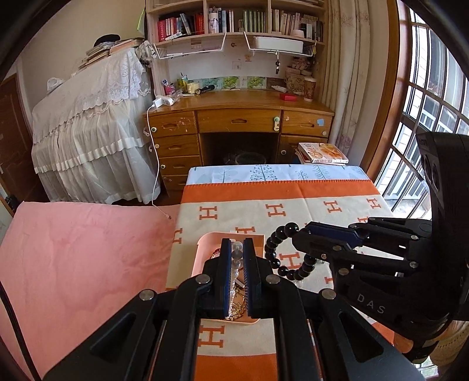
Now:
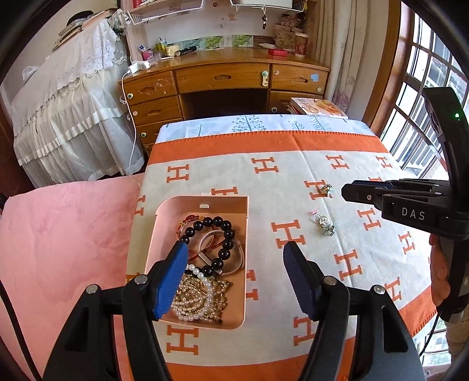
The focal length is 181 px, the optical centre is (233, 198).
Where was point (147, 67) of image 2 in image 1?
[170, 104]
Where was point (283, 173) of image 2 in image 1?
[288, 217]
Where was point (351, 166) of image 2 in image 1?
[343, 210]
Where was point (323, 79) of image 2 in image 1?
[328, 123]
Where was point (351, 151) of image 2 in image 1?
[345, 196]
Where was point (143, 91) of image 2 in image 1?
[166, 127]
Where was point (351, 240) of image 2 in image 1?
hidden
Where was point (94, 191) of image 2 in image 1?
[122, 216]
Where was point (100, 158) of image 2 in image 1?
[120, 182]
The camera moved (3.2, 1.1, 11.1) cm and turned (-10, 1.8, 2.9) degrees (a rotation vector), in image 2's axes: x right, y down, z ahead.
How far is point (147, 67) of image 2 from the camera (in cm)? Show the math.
Same point in image 1: (170, 104)
Lens distortion: too large to triangulate
Depth by eye ≈ 72.8 cm
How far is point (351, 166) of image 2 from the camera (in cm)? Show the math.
Same point in image 1: (343, 210)
Lens distortion: too large to triangulate
Depth by eye ≈ 34.4 cm
